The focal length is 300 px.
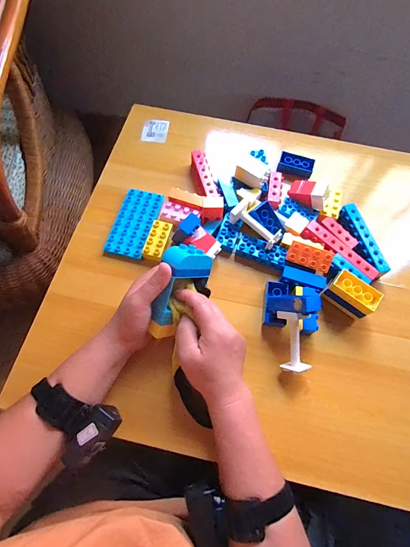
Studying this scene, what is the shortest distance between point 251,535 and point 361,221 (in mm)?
454

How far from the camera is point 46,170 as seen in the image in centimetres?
77.7

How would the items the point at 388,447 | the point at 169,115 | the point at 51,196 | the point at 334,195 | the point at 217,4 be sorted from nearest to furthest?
the point at 388,447 < the point at 334,195 < the point at 169,115 < the point at 51,196 < the point at 217,4

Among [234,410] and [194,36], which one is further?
[194,36]

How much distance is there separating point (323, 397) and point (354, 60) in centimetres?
115.7

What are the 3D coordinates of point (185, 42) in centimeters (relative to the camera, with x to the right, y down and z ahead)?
(-6.2, -73.1, 96.3)

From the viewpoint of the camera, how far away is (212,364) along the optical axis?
0.35 meters

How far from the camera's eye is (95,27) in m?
0.93

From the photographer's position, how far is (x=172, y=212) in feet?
1.66

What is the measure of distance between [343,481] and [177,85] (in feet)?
3.79

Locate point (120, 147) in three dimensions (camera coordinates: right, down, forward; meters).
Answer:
(-0.163, -0.244, 0.588)

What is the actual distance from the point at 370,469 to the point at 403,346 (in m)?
0.17

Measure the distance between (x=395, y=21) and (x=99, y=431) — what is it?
137.0 cm

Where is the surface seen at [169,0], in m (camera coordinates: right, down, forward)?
(-0.106, -0.805, 0.897)

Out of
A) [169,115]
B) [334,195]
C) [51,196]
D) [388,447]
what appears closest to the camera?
[388,447]

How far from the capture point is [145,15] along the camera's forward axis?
921 mm

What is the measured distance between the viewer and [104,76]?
1027 mm

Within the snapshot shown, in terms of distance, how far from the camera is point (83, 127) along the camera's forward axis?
0.93m

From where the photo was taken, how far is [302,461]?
1.275ft

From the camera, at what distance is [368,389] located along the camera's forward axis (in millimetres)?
436

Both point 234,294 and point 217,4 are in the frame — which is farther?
point 217,4

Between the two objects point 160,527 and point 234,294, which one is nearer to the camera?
point 160,527

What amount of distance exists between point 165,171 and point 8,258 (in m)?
0.39
